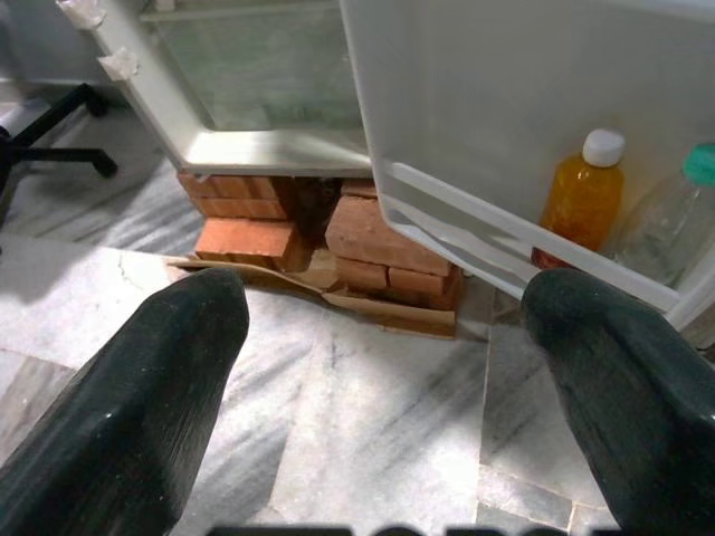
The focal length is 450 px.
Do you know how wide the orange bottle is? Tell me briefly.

Probably around 5.6 cm.

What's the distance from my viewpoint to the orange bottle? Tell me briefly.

Estimated at 39.5 cm.

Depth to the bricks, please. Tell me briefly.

Maybe 72.4 cm.

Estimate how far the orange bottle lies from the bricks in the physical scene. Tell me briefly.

About 36.4 cm apart.

